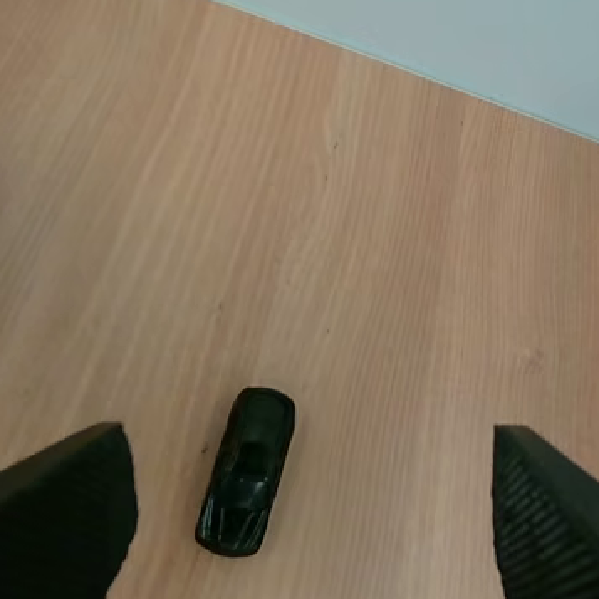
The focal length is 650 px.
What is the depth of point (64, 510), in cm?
9.3
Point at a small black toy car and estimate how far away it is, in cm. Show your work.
Location: (245, 470)
Endpoints: (223, 554), (271, 390)
Size in pixels = sqrt((271 - 223)^2 + (554 - 390)^2) = 171 px
Real size: about 6.7 cm
Depth = focal length * real size / size in pixels = 650 * 6.7 / 171 = 25.5 cm
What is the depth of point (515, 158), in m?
0.405
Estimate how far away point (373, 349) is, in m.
0.323
